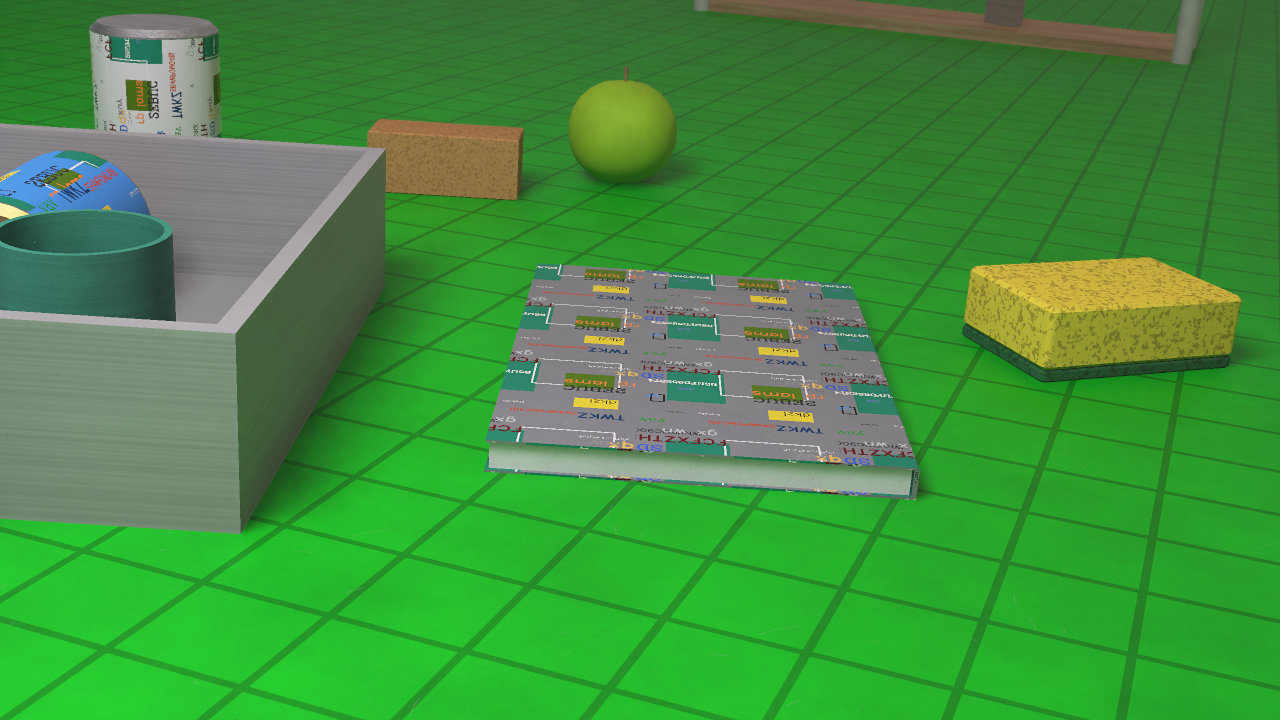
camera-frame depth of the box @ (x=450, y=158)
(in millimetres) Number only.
1019
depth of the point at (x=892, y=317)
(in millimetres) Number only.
840
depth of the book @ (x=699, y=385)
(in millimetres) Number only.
684
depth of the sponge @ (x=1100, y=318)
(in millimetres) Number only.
754
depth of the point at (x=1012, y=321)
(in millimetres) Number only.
774
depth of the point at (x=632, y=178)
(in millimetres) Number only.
1078
